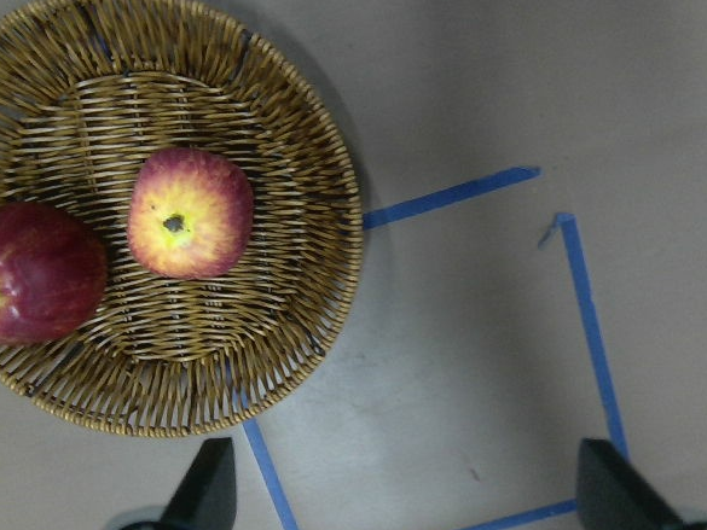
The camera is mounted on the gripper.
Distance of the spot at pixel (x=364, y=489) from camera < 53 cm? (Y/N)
Y

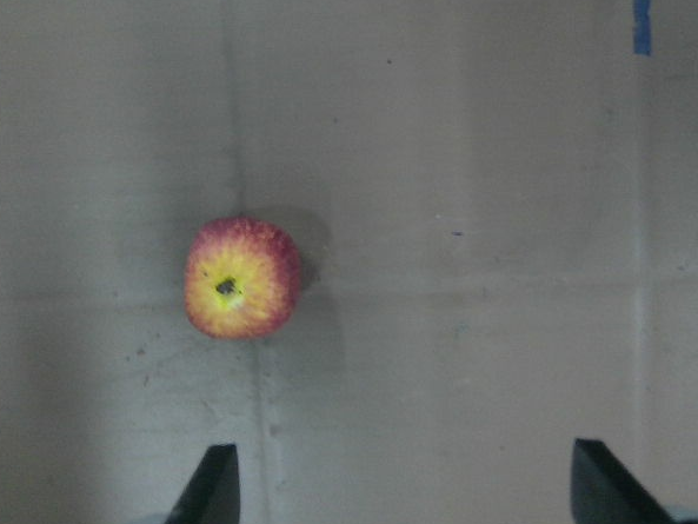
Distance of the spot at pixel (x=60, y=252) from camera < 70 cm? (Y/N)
Y

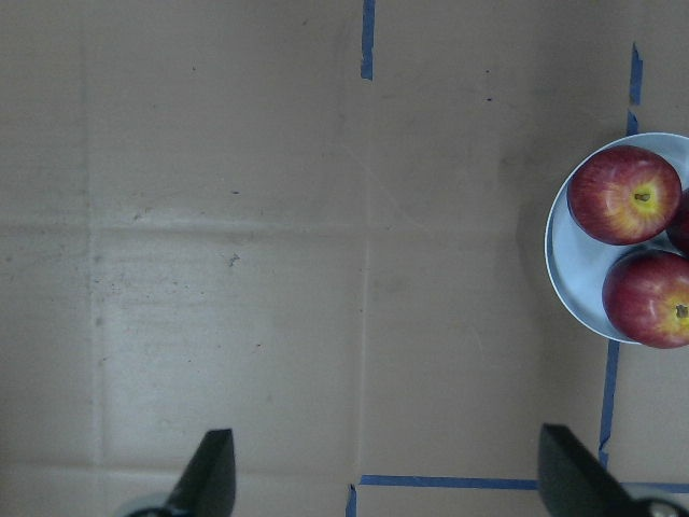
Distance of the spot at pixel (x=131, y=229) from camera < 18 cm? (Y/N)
N

